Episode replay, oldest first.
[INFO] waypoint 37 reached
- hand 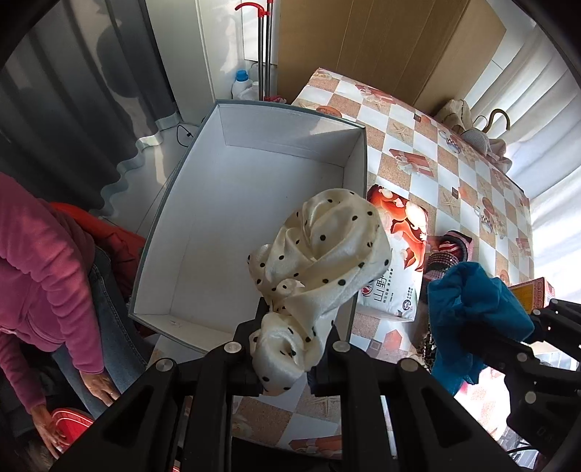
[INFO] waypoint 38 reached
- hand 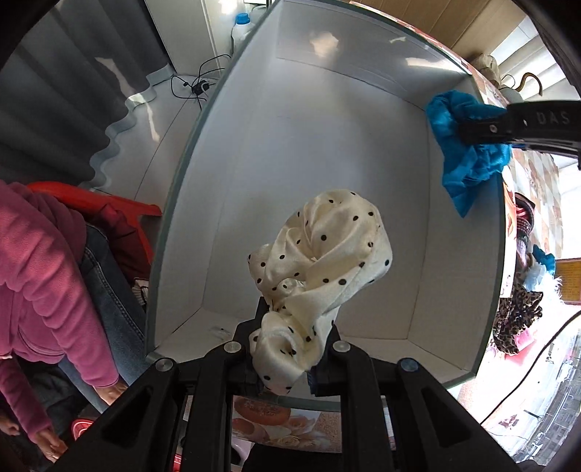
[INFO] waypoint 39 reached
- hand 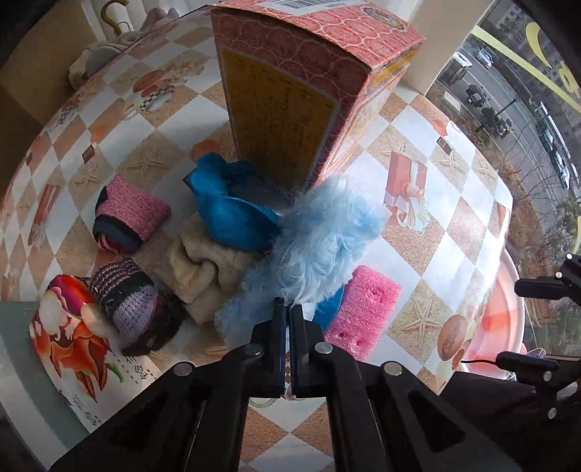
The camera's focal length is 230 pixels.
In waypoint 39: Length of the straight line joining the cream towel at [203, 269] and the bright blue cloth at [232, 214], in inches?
Roughly 1.9 inches.
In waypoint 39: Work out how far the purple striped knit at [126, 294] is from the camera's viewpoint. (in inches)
Maybe 4.8 inches.
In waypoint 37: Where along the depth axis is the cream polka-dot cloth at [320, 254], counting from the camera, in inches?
Maybe 3.6 inches.
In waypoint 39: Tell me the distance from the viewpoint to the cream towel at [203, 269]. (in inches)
5.6 inches from the camera.
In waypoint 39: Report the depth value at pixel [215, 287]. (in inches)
Estimated at 6.1 inches.
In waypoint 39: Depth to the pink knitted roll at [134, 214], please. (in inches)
Depth: 5.7 inches.
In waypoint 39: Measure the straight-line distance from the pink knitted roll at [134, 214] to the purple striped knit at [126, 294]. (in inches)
roughly 2.5 inches
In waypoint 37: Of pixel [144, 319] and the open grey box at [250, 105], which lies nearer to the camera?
Pixel [144, 319].
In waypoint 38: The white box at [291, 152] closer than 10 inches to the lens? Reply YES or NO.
YES
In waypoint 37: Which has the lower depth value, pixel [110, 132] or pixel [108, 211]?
Pixel [110, 132] is the nearer one.
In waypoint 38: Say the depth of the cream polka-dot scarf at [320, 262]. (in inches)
3.3 inches, roughly.
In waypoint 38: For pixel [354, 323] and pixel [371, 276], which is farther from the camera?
Pixel [354, 323] is further.
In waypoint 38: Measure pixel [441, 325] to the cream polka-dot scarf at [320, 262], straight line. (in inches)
I get 5.8 inches.
